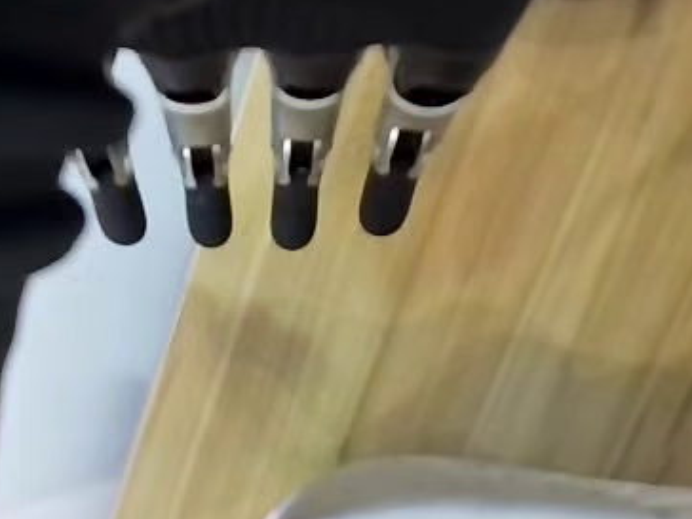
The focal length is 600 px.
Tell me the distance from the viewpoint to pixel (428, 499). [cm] 13.3 cm
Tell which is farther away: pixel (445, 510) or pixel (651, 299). Pixel (651, 299)
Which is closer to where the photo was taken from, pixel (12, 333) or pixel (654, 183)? Pixel (12, 333)
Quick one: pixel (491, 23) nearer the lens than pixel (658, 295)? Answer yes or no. Yes
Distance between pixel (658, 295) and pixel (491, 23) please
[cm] 13.9 cm
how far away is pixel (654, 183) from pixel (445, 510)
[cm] 11.8 cm
